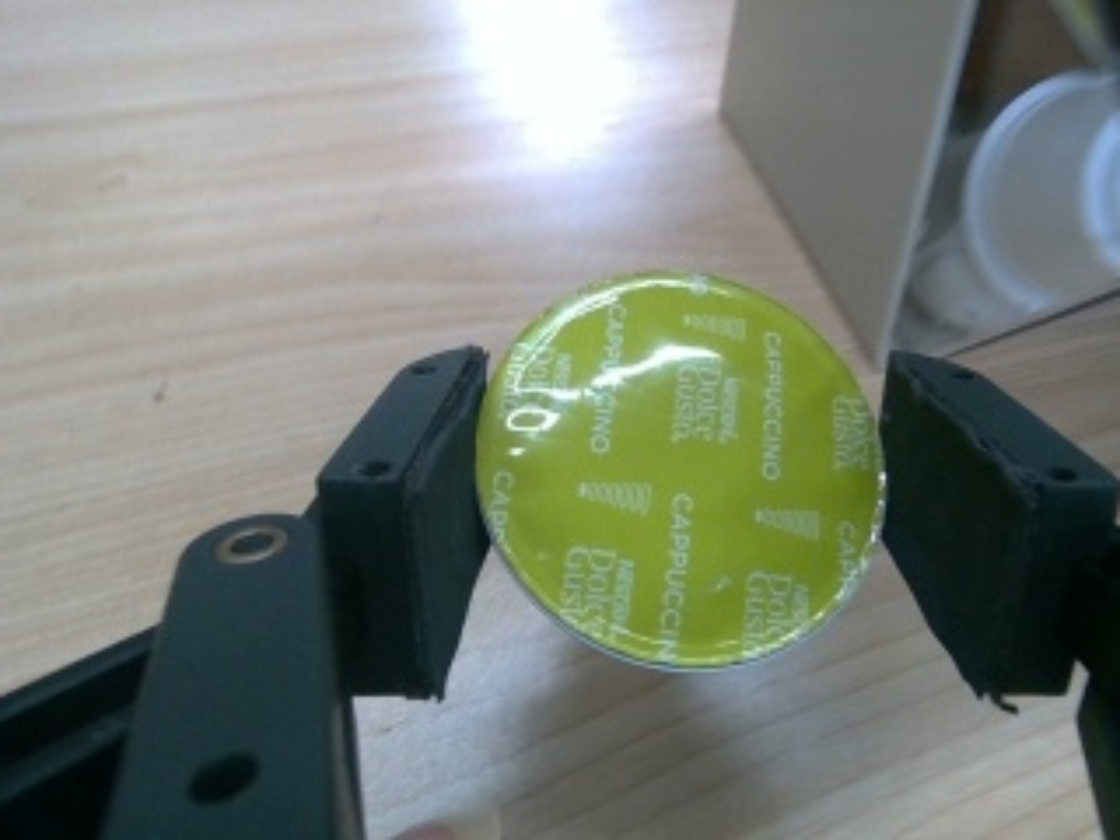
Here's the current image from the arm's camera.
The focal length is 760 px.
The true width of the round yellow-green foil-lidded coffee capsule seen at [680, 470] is 0.047 metres.
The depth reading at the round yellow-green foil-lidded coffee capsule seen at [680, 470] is 0.086 metres.
